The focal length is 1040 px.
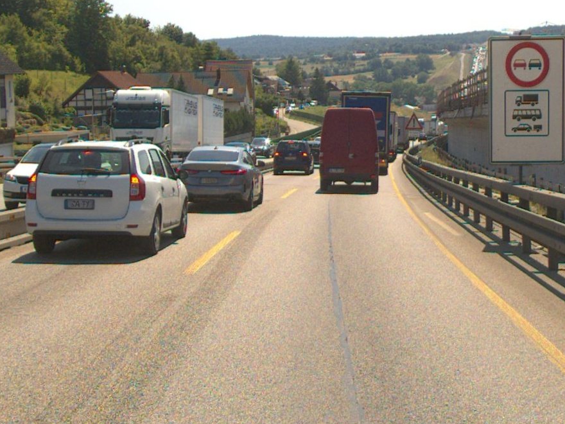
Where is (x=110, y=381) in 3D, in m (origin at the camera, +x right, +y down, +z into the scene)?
(-1.11, 1.04, 6.89)

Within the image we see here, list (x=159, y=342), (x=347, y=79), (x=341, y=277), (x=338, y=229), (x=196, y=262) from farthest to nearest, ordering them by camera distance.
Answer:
(x=347, y=79) → (x=338, y=229) → (x=196, y=262) → (x=341, y=277) → (x=159, y=342)

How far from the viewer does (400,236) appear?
17.8m

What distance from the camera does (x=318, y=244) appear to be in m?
16.5

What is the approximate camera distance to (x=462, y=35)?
1662 centimetres

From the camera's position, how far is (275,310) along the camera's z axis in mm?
9909

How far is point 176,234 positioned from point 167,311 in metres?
6.92

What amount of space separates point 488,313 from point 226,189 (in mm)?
13608

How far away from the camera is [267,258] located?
14.4 m

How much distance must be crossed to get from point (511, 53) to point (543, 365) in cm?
996

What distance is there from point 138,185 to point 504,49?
6638mm

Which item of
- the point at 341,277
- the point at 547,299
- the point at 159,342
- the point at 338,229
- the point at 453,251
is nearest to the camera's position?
the point at 159,342

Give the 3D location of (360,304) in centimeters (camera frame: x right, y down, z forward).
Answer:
(78, 87, 1031)

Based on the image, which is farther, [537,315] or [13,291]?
[13,291]

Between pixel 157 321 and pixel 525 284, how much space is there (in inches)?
183

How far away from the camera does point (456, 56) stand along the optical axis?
16.8m

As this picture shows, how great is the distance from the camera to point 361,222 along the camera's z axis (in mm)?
20782

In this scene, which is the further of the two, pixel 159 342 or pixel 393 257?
pixel 393 257

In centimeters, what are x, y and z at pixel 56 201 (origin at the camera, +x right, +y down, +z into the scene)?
(-289, -14, 1346)

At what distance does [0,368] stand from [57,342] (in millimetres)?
874

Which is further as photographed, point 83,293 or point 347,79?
point 347,79

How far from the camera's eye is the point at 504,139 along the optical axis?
16.9 meters

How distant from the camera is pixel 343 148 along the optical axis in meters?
33.0
